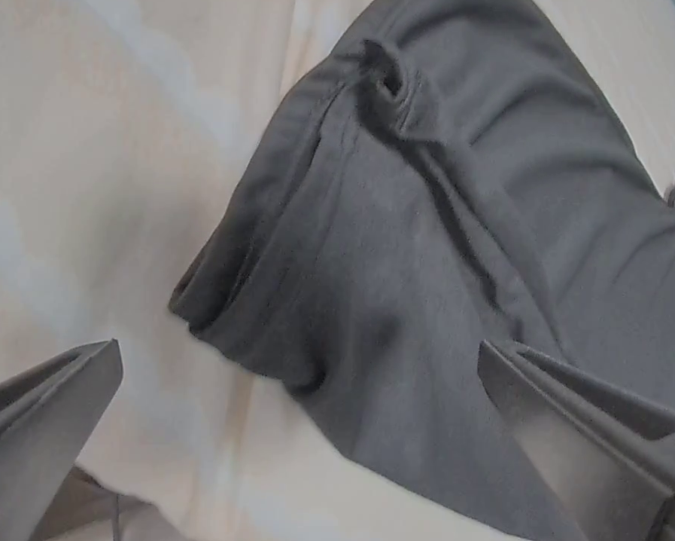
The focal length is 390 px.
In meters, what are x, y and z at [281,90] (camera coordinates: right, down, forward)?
(-0.020, -0.066, 0.133)

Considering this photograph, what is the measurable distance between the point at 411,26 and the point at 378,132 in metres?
0.066

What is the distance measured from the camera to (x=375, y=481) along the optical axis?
0.495ft

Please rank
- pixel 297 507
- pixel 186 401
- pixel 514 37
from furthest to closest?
pixel 514 37, pixel 297 507, pixel 186 401

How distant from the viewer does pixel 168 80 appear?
11.1 centimetres

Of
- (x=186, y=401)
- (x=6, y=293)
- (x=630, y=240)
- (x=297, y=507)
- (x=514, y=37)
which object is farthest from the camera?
(x=630, y=240)

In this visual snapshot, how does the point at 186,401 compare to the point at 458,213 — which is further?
the point at 458,213

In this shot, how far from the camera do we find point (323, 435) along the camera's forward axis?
5.53 inches

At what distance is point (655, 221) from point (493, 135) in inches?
10.25

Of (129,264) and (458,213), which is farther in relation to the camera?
(458,213)

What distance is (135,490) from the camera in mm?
114

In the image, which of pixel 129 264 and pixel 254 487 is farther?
pixel 254 487

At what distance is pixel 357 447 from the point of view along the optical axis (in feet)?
0.466

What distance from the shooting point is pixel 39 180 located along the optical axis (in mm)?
92

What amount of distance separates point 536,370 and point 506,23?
218mm

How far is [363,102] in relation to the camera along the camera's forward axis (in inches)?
5.44

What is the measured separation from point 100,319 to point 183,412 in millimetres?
38

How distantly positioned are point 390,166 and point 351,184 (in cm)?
2.0

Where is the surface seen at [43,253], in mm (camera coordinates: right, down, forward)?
(-83, 0, 95)

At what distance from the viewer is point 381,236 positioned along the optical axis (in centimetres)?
13.9

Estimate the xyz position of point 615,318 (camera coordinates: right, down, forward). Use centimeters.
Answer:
(19.9, 4.5, 26.0)

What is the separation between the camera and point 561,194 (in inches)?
8.71

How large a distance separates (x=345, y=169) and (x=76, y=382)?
102 mm
